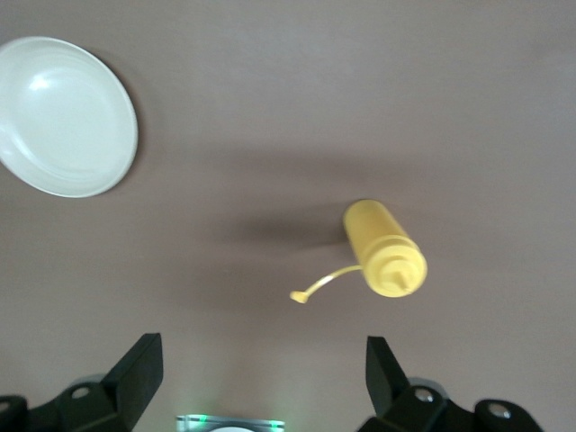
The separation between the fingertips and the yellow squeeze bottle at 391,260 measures twenty-two centimetres.
